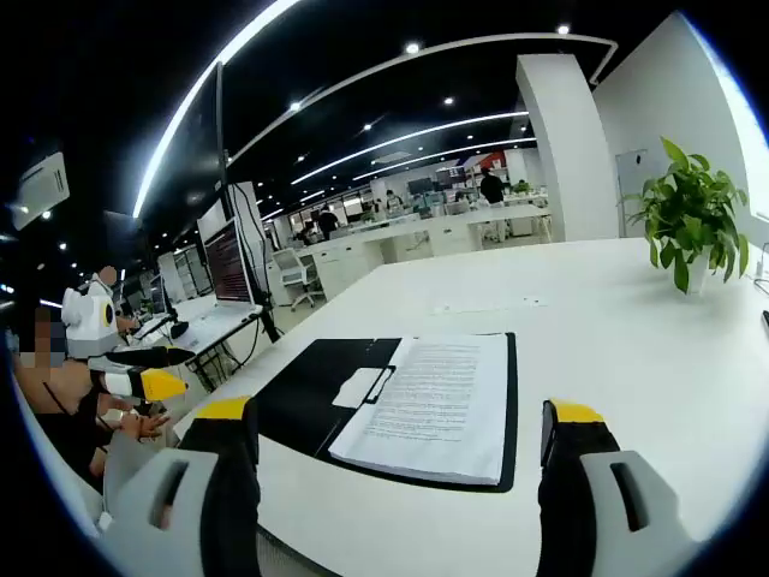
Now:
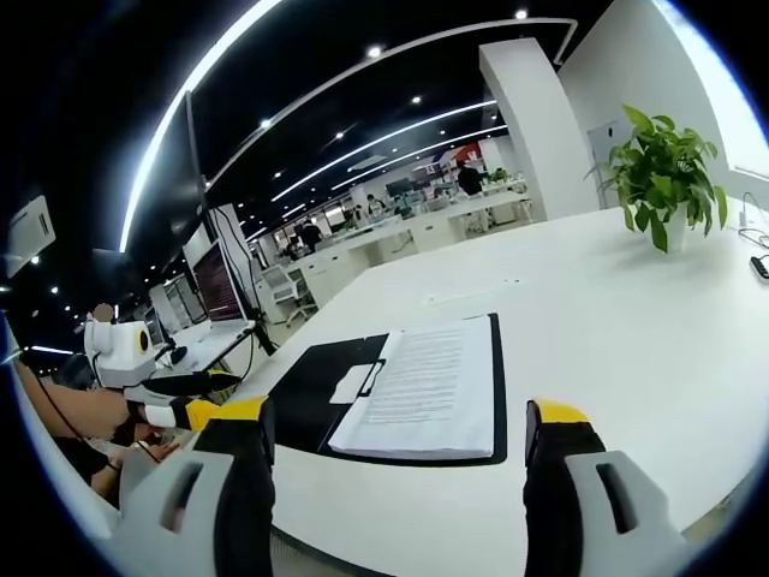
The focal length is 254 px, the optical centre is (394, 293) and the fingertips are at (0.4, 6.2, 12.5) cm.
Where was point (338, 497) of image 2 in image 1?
[335, 508]
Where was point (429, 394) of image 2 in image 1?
[439, 412]
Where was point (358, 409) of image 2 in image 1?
[363, 416]
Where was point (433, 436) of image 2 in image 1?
[440, 457]
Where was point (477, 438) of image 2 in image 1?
[485, 465]
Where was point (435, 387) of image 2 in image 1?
[446, 405]
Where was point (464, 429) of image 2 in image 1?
[472, 454]
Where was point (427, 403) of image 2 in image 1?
[436, 421]
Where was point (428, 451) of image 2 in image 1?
[434, 472]
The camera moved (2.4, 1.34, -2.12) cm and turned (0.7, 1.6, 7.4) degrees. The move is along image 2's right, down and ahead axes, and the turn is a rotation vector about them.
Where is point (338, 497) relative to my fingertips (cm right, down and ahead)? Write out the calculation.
In image 1: (335, 508)
Lens distortion: too large to triangulate
Depth by eye ≈ 22.4 cm
Right of the camera ≈ -6.7 cm
Down from the camera ≈ 24.1 cm
Offset = (right, down, depth) - fingertips = (-6.7, 24.1, 22.4) - (0.4, 6.2, 12.5) = (-7.1, 17.9, 9.9) cm
Between the fingers? no
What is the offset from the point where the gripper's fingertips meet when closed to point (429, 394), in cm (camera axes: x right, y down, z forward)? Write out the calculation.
In image 1: (439, 412)
Lens distortion: too large to triangulate
Depth by eye ≈ 33.5 cm
Right of the camera ≈ 4.9 cm
Down from the camera ≈ 14.2 cm
Offset = (right, down, depth) - fingertips = (4.9, 14.2, 33.5) - (0.4, 6.2, 12.5) = (4.5, 8.0, 21.0) cm
Between the fingers? no
